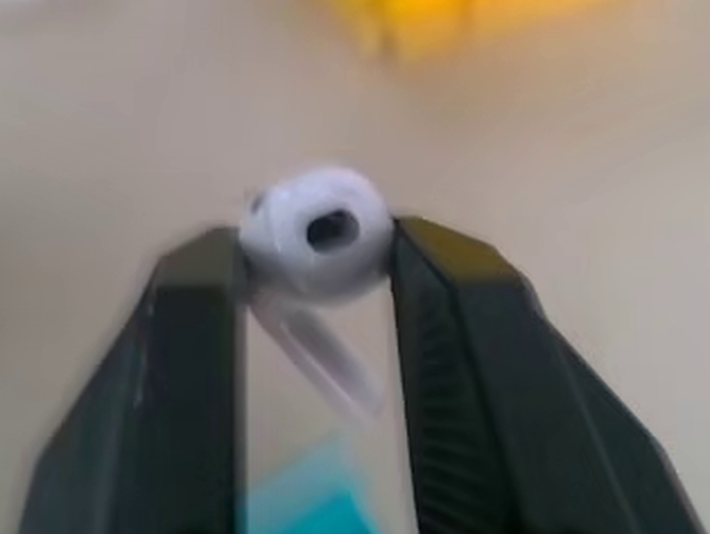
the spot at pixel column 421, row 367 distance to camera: 0.082 meters
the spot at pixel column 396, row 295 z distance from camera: 0.094 meters
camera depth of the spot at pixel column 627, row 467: 0.066 meters
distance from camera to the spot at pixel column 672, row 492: 0.066 meters
